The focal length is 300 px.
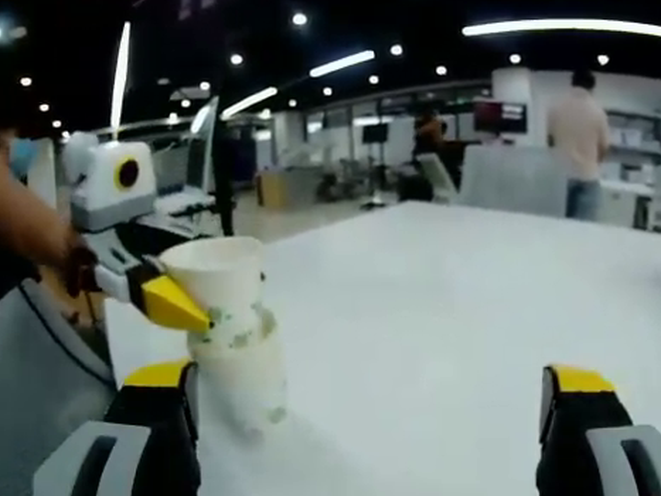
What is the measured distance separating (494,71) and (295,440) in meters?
5.699

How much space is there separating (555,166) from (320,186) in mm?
5237

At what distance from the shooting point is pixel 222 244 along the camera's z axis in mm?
210

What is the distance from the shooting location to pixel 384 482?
172 mm

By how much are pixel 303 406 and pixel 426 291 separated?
0.958ft

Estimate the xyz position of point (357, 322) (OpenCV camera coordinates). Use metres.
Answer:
(0.036, 0.103, 0.404)

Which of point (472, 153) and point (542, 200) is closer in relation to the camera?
point (542, 200)

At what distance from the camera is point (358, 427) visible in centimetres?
23.1

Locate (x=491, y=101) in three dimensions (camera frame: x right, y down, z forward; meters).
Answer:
(1.567, -1.457, 2.401)

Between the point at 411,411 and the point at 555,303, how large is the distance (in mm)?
301

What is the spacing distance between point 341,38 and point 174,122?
404.2 cm

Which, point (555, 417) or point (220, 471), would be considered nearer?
point (555, 417)

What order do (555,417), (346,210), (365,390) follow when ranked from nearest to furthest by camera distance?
(555,417), (365,390), (346,210)

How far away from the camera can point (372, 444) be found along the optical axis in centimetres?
21.0

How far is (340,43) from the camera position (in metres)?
3.789

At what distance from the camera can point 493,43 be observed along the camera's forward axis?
3.354 meters

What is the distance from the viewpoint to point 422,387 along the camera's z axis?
0.269 m

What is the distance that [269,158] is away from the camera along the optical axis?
5.888m

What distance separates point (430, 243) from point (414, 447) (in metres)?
0.568

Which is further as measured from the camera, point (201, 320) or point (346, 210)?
point (346, 210)

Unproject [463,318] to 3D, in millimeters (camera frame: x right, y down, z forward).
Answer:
(181, 99, 377)

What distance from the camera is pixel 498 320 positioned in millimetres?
354

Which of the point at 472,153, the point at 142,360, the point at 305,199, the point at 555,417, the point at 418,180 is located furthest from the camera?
the point at 305,199
